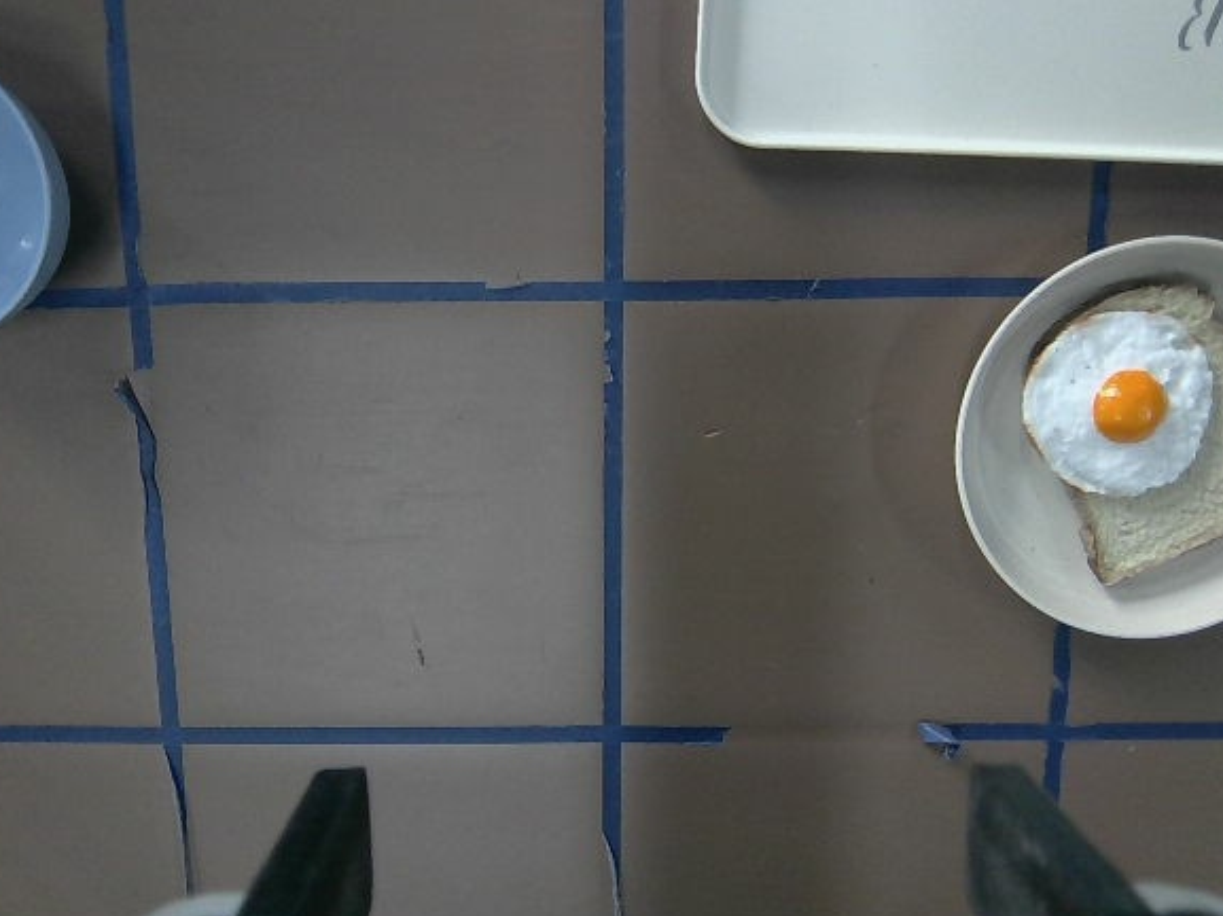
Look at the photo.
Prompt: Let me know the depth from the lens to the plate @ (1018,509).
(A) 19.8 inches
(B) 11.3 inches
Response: A

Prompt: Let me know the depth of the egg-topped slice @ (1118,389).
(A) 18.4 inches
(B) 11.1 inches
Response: A

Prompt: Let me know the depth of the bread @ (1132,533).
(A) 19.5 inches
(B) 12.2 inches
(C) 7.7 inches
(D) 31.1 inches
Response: A

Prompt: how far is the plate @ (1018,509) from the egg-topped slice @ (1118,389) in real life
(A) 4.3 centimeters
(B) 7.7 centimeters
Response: B

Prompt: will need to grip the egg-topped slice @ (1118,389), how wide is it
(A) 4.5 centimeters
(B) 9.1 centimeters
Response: B

